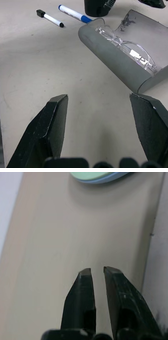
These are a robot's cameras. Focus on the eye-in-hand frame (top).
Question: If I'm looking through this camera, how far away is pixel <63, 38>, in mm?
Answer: 219 millimeters.

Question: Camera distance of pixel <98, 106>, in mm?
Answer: 137 millimeters.

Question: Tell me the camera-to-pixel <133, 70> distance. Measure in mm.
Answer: 146 millimeters.

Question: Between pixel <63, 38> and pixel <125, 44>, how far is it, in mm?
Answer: 96 millimeters.

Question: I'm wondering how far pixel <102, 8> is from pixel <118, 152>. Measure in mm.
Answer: 254 millimeters.

